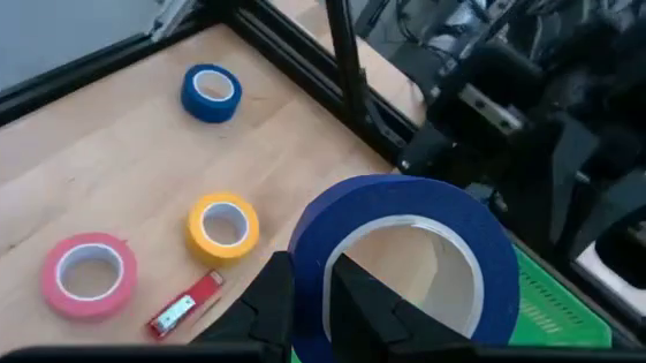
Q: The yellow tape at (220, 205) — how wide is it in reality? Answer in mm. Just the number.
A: 63
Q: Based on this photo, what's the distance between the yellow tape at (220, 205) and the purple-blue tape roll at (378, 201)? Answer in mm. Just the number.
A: 237
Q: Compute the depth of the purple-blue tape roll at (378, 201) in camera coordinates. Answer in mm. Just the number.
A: 102
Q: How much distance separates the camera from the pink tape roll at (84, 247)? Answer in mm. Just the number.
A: 265
